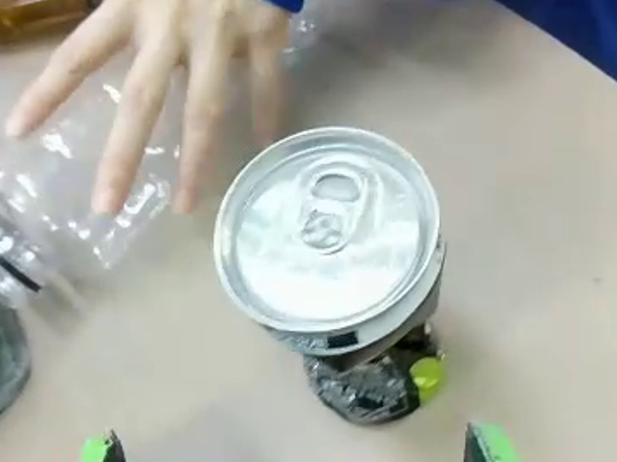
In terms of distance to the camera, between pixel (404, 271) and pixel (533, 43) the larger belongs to pixel (533, 43).
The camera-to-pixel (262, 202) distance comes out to 6.1 in.
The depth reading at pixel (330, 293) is 5.6 in.
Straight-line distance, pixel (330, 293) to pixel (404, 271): 0.7 in.
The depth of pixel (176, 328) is 11.4 in.
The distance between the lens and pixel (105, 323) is 11.8 in.
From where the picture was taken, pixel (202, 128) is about 10.9 in away.
